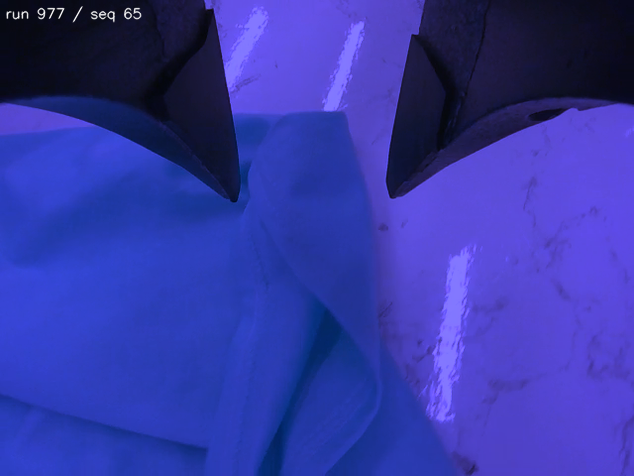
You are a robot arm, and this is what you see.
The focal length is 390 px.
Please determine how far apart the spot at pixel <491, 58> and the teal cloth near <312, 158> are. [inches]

roughly 4.8 inches

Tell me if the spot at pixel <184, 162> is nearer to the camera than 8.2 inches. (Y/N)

Y

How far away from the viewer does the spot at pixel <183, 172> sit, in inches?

8.9 inches from the camera.

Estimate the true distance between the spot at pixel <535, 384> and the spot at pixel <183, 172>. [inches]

That's roughly 8.1 inches.

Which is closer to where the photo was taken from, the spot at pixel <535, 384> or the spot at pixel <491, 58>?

The spot at pixel <491, 58> is nearer the lens.

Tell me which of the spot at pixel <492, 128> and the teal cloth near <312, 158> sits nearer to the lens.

The spot at pixel <492, 128>, I think.

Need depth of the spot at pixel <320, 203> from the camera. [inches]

I'd estimate 6.9 inches.

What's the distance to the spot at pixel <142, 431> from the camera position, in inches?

Somewhere near 6.8 inches.

